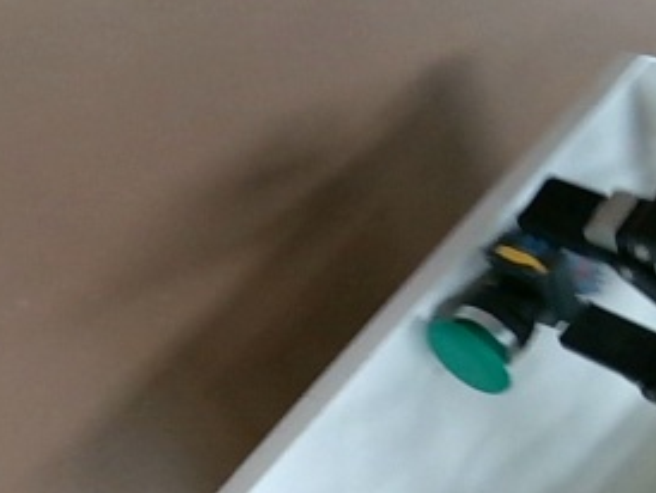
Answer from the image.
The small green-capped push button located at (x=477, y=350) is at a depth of 36.3 cm.
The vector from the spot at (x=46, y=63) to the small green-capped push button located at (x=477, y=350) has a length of 18.9 cm.
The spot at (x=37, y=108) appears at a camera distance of 31.5 cm.
